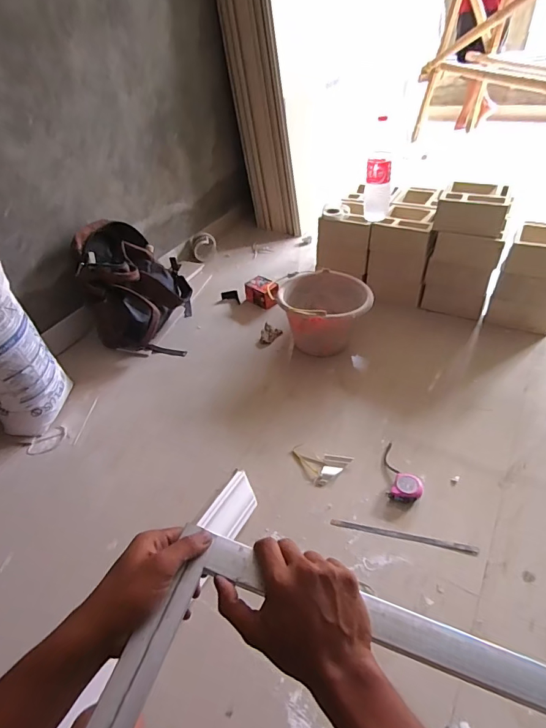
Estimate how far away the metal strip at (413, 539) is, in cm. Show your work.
Edge pixels: (330, 521), (479, 552)
True span: about 33.1 cm
Span in pixels = sqrt((479 - 330)^2 + (552 - 521)^2) = 152 px
Focal length: about 430 px
Distance from the camera = focal length * true span / span in pixels = 430 * 33.1 / 152 = 93.6 cm
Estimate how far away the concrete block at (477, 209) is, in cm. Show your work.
Edge pixels: (436, 209), (510, 209)
True span: about 24.4 cm
Span in pixels = 510 - 436 = 74 px
Distance from the camera = focal length * true span / span in pixels = 430 * 24.4 / 74 = 141.8 cm
